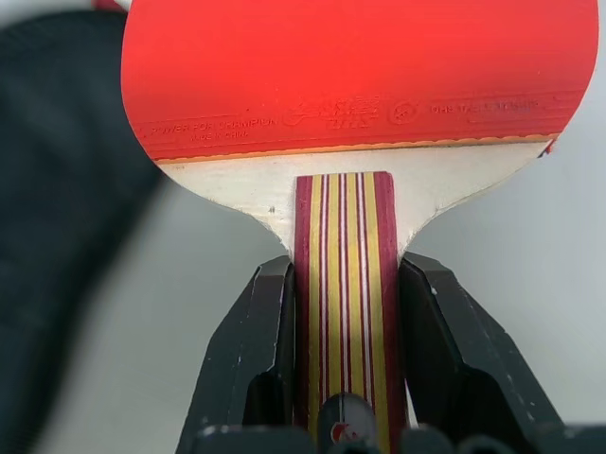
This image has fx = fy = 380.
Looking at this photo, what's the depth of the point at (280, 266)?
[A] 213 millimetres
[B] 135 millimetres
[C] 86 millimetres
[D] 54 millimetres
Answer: [C] 86 millimetres
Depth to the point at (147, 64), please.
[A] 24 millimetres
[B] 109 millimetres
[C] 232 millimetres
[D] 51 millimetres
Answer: [B] 109 millimetres
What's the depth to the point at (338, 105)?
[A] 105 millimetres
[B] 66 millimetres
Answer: [A] 105 millimetres
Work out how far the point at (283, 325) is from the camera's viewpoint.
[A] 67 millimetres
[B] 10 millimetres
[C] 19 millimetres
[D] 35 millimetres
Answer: [A] 67 millimetres
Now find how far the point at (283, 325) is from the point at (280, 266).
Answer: 21 millimetres
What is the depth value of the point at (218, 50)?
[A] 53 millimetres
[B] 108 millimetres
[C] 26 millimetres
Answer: [B] 108 millimetres
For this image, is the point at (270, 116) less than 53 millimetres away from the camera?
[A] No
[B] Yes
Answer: [A] No
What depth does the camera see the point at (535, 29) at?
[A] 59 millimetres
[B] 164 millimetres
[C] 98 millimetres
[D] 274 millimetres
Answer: [C] 98 millimetres
